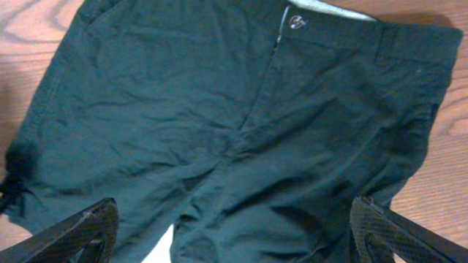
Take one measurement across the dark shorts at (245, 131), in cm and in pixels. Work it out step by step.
Real size ≈ 58.6 cm
Endpoints: (19, 131), (429, 131)
Size in pixels = 429 − 19 = 410 px
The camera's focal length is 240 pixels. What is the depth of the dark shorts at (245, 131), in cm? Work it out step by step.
Distance = focal length × real size ÷ size in pixels = 240 × 58.6 ÷ 410 = 34.3 cm
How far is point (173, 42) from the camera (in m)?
0.330
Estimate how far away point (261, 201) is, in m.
0.325
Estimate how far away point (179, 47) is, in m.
0.330
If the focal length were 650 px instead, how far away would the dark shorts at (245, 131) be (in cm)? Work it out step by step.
Distance = focal length × real size ÷ size in pixels = 650 × 58.6 ÷ 410 = 92.9 cm
